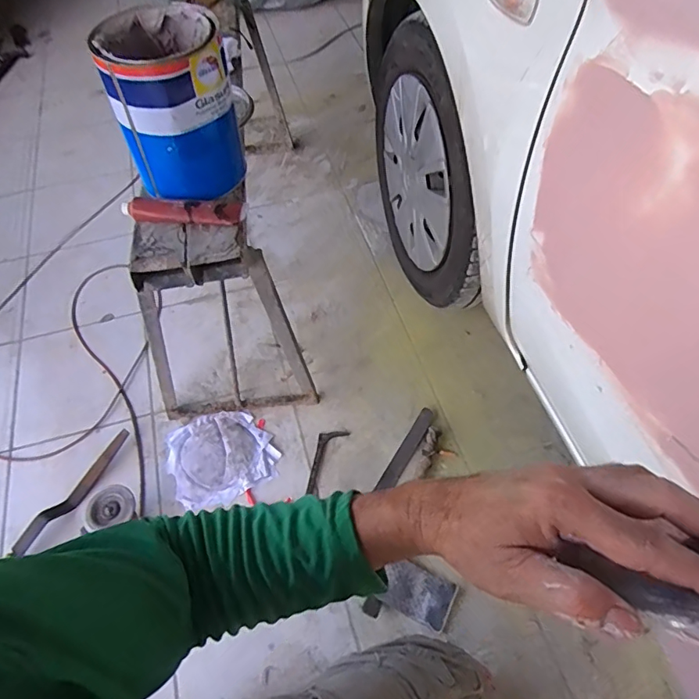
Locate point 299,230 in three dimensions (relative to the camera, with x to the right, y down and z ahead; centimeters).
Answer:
(-15.0, -35.0, 148.0)

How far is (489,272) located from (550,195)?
21.3cm

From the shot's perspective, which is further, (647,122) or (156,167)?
(156,167)

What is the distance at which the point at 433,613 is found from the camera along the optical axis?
0.83m

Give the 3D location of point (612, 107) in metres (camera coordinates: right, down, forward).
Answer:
(0.239, -0.219, 0.475)

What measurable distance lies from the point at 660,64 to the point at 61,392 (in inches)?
49.30

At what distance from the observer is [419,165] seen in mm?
1030

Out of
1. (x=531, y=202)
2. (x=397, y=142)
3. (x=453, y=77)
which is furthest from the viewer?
(x=397, y=142)

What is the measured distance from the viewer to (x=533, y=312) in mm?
703

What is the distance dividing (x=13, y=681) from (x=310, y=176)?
1.55 meters

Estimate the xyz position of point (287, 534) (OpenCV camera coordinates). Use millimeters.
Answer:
(-45, 132, 345)

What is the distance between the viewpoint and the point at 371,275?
1.32 meters

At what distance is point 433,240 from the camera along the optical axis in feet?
3.43

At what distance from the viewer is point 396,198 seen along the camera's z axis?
1248 millimetres

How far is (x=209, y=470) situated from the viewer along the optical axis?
3.244 ft

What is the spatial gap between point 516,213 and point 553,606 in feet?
1.75

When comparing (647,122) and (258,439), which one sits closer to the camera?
(647,122)

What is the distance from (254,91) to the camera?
1838mm

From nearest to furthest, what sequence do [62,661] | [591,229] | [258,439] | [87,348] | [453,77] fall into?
[62,661] → [591,229] → [453,77] → [258,439] → [87,348]

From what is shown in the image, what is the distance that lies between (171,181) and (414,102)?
49.8 cm

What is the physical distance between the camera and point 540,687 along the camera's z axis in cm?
76.8

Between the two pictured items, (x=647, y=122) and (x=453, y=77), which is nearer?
(x=647, y=122)

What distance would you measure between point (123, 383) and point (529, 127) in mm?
977
